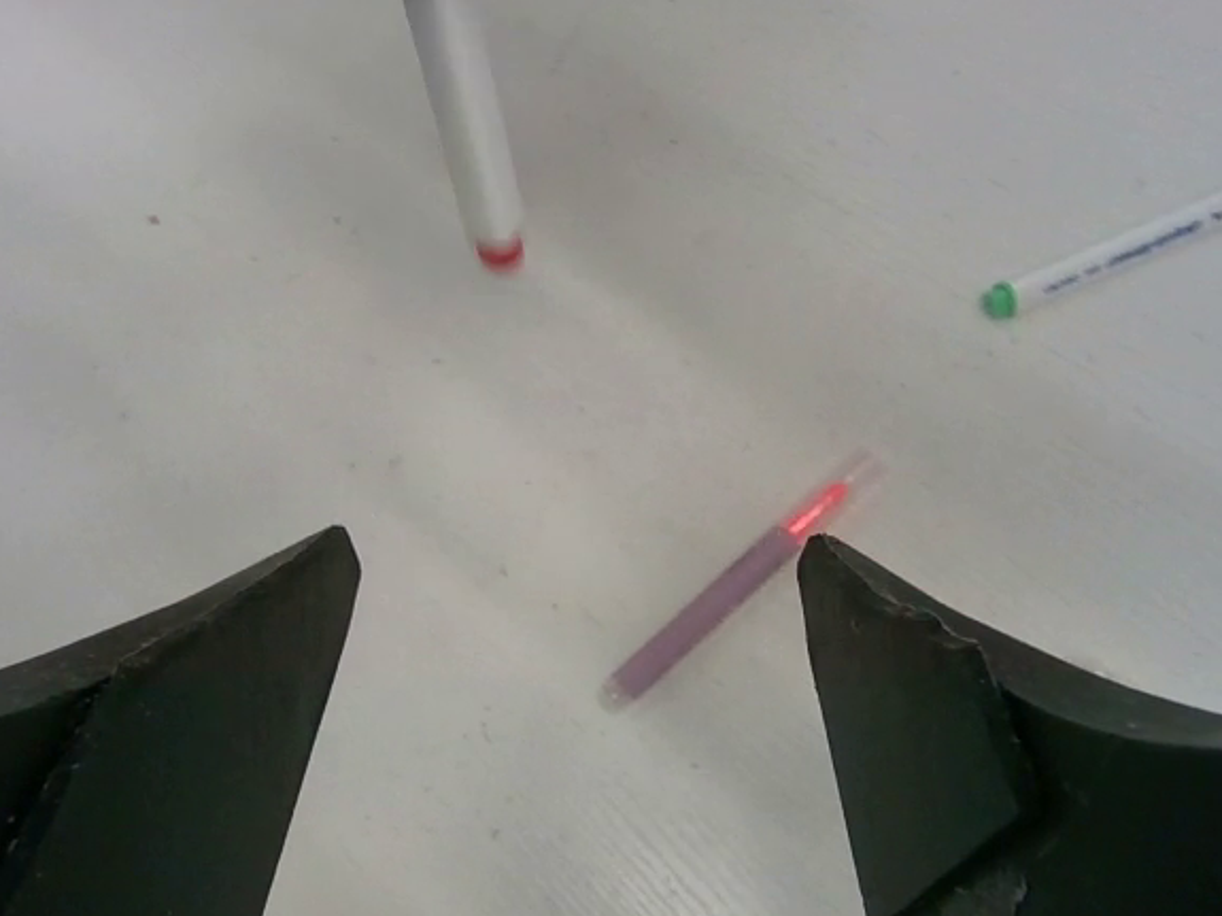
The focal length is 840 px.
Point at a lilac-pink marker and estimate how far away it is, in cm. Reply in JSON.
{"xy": [772, 551], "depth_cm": 27.9}
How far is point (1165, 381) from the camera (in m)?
0.272
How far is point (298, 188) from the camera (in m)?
0.395
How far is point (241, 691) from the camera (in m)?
0.106
